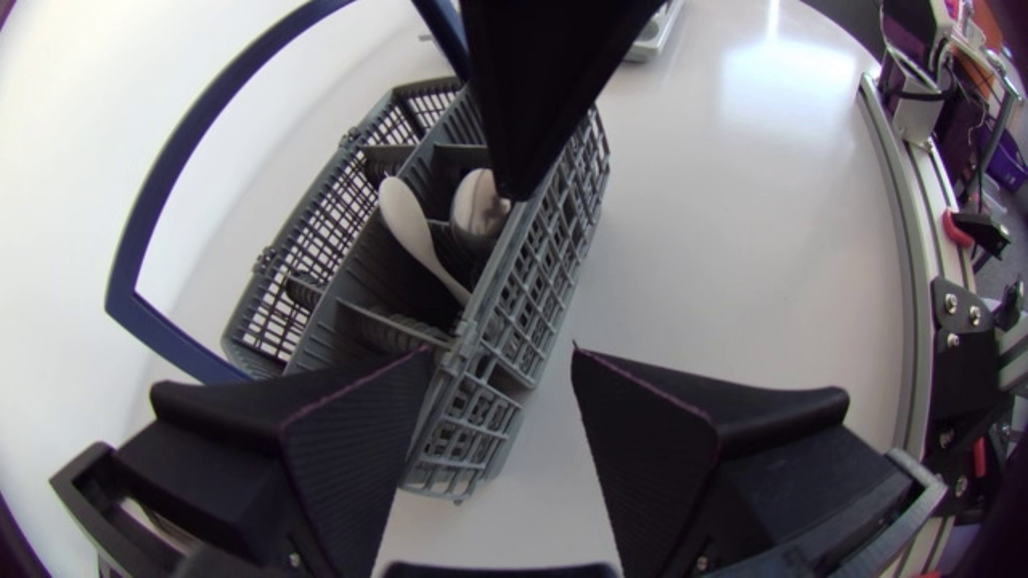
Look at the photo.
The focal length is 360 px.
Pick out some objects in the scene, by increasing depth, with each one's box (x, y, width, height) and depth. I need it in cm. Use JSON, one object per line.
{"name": "metal spoon", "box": [450, 169, 61, 86], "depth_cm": 15.0}
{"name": "gray plastic cutlery basket", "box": [222, 79, 387, 422], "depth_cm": 15.6}
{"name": "white plastic spoon", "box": [379, 177, 92, 130], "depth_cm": 16.4}

